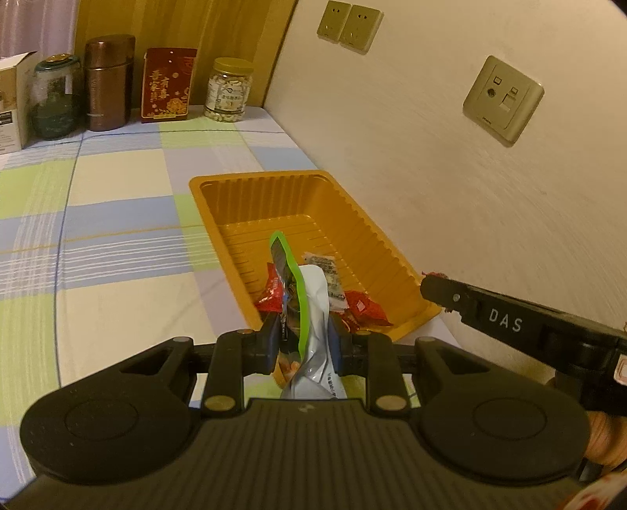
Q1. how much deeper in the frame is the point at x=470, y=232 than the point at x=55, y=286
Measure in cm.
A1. 9.4 centimetres

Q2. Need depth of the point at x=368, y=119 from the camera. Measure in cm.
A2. 44.8 centimetres

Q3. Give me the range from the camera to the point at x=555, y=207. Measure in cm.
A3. 23.1 centimetres

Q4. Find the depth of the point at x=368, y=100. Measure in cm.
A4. 43.7 centimetres

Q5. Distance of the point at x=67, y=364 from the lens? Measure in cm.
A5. 19.4 centimetres

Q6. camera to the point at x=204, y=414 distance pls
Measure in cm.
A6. 5.6 centimetres

